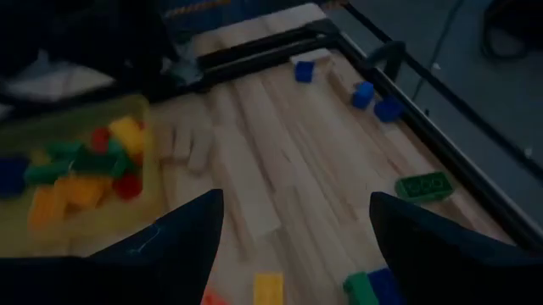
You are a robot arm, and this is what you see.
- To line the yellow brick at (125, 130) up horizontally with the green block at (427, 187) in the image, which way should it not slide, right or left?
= left
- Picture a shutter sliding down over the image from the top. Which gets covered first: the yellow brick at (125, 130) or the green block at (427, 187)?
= the yellow brick
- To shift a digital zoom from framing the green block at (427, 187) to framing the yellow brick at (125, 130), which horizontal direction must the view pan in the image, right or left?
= left
